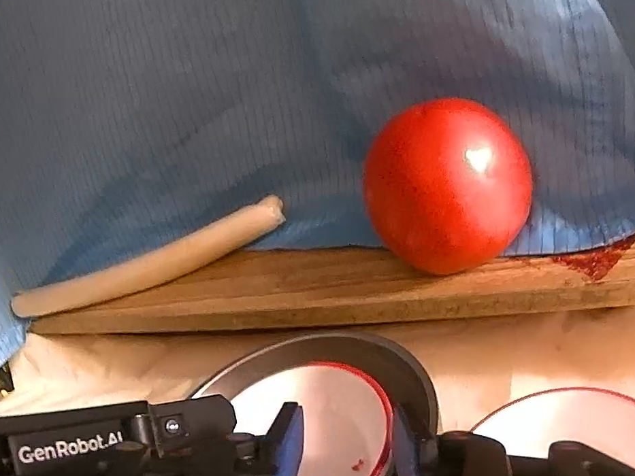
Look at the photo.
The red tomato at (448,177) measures 7.0 cm across.
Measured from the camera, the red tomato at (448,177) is 18.2 cm away.
